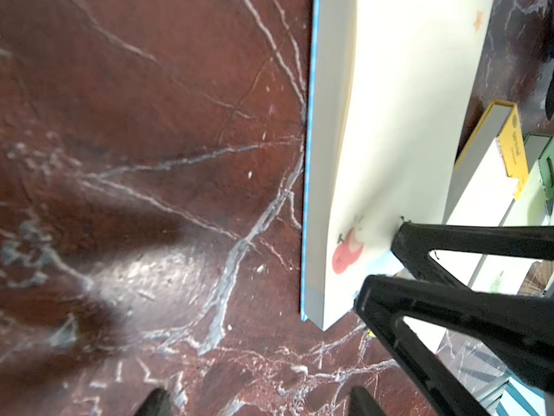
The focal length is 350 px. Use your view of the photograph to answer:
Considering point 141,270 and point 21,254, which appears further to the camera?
point 141,270

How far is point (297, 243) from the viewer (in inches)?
5.59

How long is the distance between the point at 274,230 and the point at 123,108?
0.221 feet

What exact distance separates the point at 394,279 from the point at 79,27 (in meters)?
0.109

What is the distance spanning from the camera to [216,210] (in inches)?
4.31

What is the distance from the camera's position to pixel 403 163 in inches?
5.77

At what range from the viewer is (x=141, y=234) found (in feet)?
0.311

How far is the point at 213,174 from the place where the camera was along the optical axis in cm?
10.4

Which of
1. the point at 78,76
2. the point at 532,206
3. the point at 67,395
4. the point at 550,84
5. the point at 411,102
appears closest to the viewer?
the point at 78,76

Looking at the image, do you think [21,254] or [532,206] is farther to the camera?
[532,206]

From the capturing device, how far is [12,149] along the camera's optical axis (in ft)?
0.226

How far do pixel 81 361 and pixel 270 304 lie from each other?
70 millimetres

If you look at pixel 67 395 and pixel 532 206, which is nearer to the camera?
pixel 67 395

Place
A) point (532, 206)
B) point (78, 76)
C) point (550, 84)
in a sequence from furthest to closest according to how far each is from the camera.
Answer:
point (532, 206)
point (550, 84)
point (78, 76)

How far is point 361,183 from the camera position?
0.131 m

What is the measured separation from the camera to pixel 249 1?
0.308 feet

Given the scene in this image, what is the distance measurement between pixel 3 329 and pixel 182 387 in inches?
2.54

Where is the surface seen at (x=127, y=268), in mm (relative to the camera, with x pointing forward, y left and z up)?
(95, 42, -15)

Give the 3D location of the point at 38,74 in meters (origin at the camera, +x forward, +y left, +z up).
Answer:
(0.068, 0.048, 0.025)

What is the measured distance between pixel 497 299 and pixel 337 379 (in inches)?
5.01

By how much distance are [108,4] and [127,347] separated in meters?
0.086

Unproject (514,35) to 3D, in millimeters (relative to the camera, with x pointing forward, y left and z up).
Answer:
(215, -138, 95)

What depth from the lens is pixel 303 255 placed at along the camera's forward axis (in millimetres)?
145
